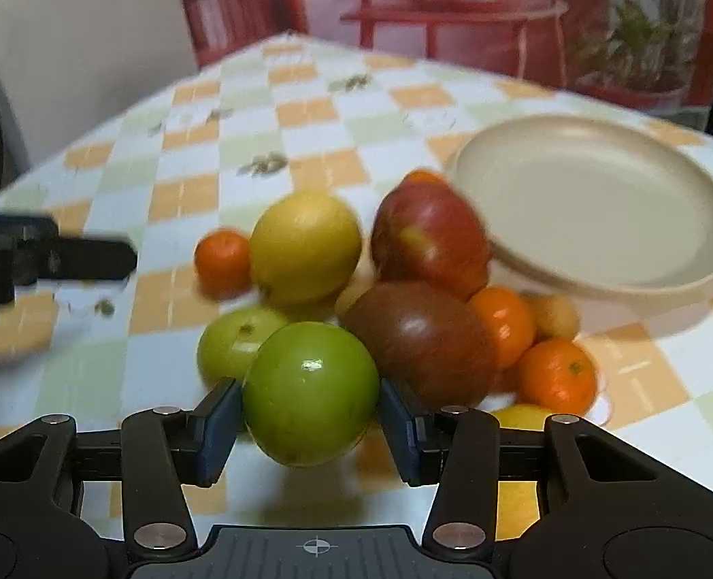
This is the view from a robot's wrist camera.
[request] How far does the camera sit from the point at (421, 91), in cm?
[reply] 47.1 cm
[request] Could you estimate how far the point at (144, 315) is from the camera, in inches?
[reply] 11.0 in
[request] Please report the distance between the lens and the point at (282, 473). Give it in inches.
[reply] 8.2 in
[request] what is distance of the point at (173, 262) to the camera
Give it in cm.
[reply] 31.3 cm
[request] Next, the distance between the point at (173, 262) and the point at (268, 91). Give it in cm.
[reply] 27.1 cm
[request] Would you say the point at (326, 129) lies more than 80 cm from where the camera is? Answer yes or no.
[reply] No
